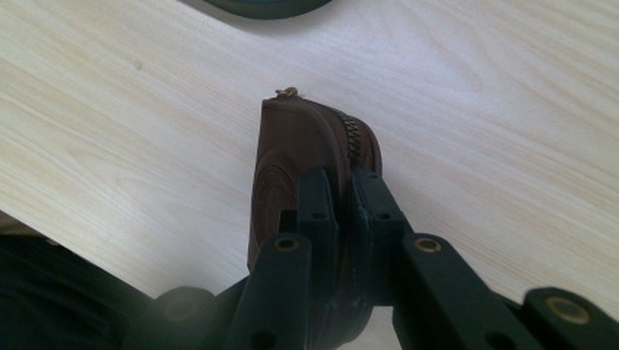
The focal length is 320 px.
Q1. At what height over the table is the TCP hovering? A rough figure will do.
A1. 97 mm

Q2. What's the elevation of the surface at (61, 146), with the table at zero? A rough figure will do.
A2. 0 mm

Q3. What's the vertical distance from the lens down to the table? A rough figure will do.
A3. 207 mm

